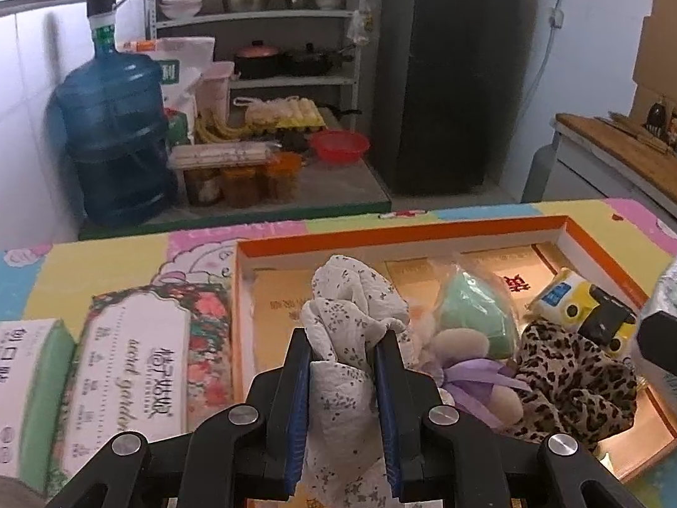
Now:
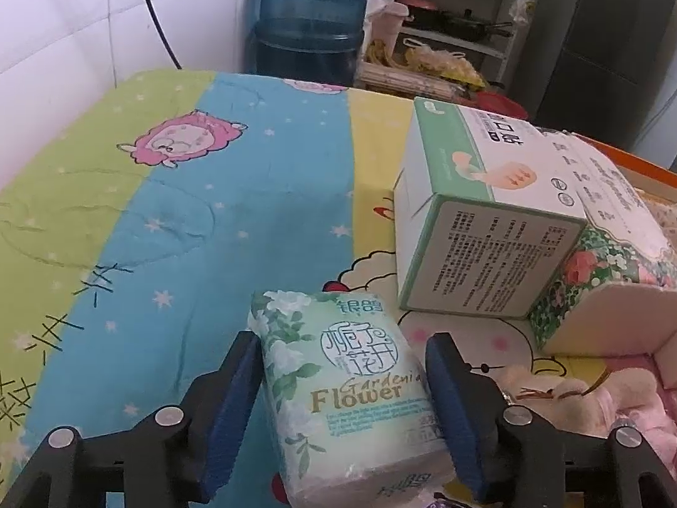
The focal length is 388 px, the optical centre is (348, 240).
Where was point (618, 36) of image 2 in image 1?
[467, 25]
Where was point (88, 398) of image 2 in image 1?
out of view
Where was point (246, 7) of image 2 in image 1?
[48, 132]
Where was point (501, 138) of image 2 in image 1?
out of view
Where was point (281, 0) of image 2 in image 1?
[78, 114]
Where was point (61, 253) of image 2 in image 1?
out of view
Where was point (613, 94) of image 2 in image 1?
[477, 85]
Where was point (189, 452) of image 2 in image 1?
on the gripper
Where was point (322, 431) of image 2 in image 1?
out of view
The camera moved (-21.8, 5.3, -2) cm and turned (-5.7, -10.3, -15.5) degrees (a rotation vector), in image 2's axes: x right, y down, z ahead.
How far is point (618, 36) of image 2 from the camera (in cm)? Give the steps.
Match in image 1: (467, 25)
Lens distortion: too large to triangulate
Depth ≈ 135.1 cm
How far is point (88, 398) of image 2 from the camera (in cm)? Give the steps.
Match in image 1: out of view, so can't triangulate
Depth ≈ 11.5 cm
